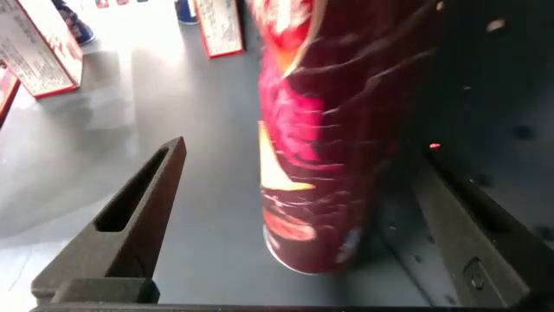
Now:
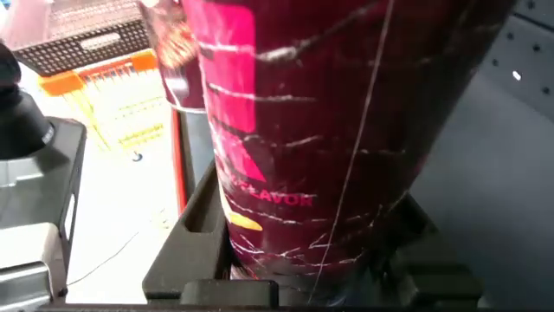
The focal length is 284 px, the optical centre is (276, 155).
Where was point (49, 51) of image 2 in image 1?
out of view
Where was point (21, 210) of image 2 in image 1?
out of view
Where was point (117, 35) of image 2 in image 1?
out of view
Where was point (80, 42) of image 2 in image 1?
out of view
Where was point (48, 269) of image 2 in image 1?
out of view
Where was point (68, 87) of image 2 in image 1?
out of view
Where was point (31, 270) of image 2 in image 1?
out of view
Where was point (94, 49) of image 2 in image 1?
out of view
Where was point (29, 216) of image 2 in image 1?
out of view
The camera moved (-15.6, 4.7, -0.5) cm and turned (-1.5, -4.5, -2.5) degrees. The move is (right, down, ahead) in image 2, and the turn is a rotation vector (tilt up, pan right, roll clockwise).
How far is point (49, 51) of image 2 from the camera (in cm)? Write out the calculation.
Match in image 1: out of view, so can't triangulate
Estimated depth ≈ 49.6 cm
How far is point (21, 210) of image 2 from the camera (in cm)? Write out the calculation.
Match in image 1: out of view, so can't triangulate
Estimated depth ≈ 32.8 cm
